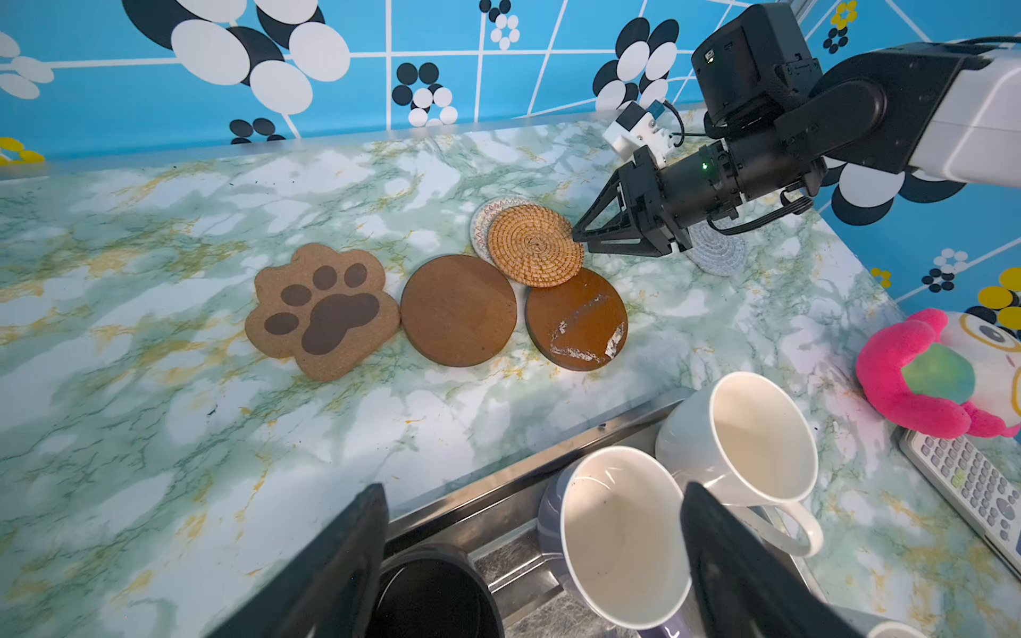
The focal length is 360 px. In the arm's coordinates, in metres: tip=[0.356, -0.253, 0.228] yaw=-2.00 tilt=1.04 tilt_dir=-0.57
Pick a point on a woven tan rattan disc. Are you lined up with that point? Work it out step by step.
Woven tan rattan disc: at (536, 255)
Going straight down, the gripper lands at: (466, 524)
Gap right in the picture ≈ 0.054 m
Gap up in the picture ≈ 0.233 m
Picture right, in the arm's axes = (cos(yaw), sin(yaw)) = (cos(-2.00), sin(-2.00)) = (-0.416, -0.909)
Picture up, in the arm's axes = (-sin(yaw), cos(yaw)) = (0.909, -0.416)
Move = gap right * picture right + gap up * picture up = 0.054 * (-0.416, -0.909) + 0.233 * (0.909, -0.416) = (0.189, -0.146) m
Goal = tip + move = (0.356, -0.253) + (0.189, -0.146) = (0.545, -0.399) m
Length of the move = sqrt(0.189^2 + (-0.146)^2) = 0.239 m
Lined up (within 0.02 m)? 0.239 >= 0.02, so no
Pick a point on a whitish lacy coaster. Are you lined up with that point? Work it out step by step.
Whitish lacy coaster: at (494, 207)
Going straight down, the gripper lands at: (466, 524)
Gap right in the picture ≈ 0.006 m
Gap up in the picture ≈ 0.299 m
Picture right, in the arm's axes = (cos(yaw), sin(yaw)) = (cos(-2.00), sin(-2.00)) = (-0.416, -0.909)
Picture up, in the arm's axes = (-sin(yaw), cos(yaw)) = (0.909, -0.416)
Move = gap right * picture right + gap up * picture up = 0.006 * (-0.416, -0.909) + 0.299 * (0.909, -0.416) = (0.269, -0.130) m
Goal = tip + move = (0.356, -0.253) + (0.269, -0.130) = (0.625, -0.383) m
Length of the move = sqrt(0.269^2 + (-0.130)^2) = 0.299 m
Lined up (within 0.02 m)? 0.299 >= 0.02, so no
